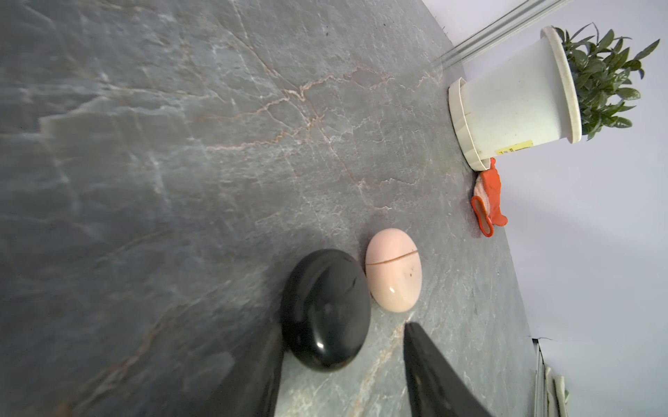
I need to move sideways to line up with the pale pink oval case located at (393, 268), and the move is 3 centimeters right.
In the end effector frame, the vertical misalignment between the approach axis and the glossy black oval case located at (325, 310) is 1 centimeter up.
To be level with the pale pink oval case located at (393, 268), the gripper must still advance 5 centimeters.
